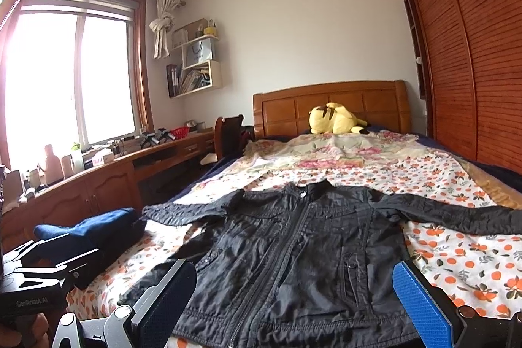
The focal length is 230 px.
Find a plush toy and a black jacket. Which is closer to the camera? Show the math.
Plush toy: at (333, 118), depth ≈ 174.0 cm
Black jacket: at (295, 267), depth ≈ 39.5 cm
Comparison: 39.5 < 174.0
Closer to the camera: black jacket
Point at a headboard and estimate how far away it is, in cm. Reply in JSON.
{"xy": [379, 102], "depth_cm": 181.3}
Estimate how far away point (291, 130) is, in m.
2.009
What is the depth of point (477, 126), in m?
0.852
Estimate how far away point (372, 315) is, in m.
0.240
